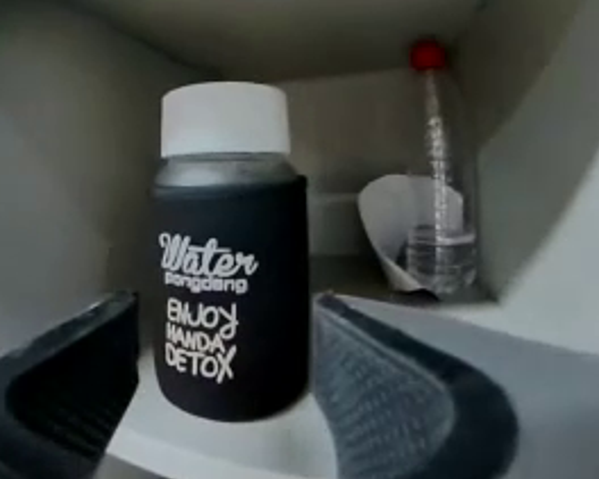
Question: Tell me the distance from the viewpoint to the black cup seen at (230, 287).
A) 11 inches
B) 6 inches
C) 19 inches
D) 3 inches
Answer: B) 6 inches

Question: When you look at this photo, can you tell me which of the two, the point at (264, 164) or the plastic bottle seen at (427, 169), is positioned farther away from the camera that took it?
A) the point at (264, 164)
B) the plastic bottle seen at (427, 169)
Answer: B) the plastic bottle seen at (427, 169)

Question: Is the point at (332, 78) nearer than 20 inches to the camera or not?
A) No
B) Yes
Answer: B) Yes

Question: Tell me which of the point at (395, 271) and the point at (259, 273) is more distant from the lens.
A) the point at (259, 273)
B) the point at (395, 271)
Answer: B) the point at (395, 271)

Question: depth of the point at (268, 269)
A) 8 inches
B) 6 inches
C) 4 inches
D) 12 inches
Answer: B) 6 inches

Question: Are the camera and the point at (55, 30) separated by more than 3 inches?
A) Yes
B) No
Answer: A) Yes

